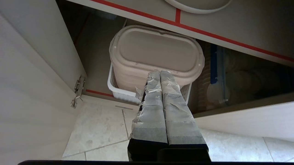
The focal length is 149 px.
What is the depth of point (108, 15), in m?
0.71
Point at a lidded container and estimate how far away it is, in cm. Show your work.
Position in the image: (156, 48)
Opposite edges: (111, 61), (202, 51)
Apparent size = √((202 − 111)² + (61 − 51)²) = 92 px
Real size ≈ 22.7 cm
Depth = focal length × real size ÷ apparent size = 149 × 22.7 ÷ 92 = 36.8 cm
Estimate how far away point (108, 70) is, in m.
0.63
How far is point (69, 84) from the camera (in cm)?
41.0
